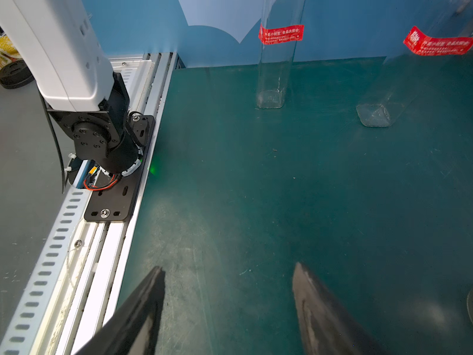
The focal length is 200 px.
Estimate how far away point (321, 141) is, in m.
0.365
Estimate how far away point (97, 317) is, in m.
0.252
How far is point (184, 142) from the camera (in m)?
0.384
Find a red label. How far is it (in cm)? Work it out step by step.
Location: (288, 33)
Opposite edges: (258, 34), (302, 35)
Size in the image = √((302 - 258)² + (35 - 34)²) = 44 px
Real size ≈ 6.5 cm
Distance = focal length × real size / size in the image = 200 × 6.5 / 44 = 29.5 cm
